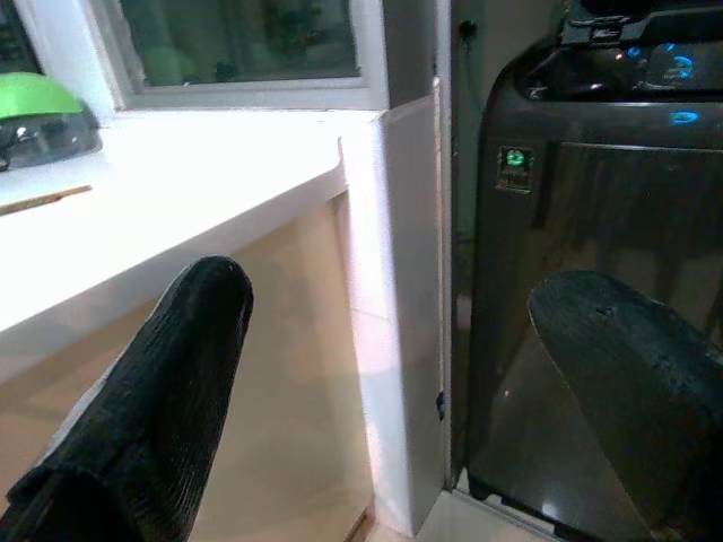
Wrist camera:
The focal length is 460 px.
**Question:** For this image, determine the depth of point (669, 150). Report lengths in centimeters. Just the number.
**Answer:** 47.4

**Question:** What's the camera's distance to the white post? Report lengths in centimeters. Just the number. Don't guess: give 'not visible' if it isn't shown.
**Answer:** 61.2

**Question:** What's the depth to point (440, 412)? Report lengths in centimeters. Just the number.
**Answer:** 78.9

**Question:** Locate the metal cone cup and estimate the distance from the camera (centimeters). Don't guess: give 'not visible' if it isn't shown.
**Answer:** not visible

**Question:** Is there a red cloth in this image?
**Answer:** no

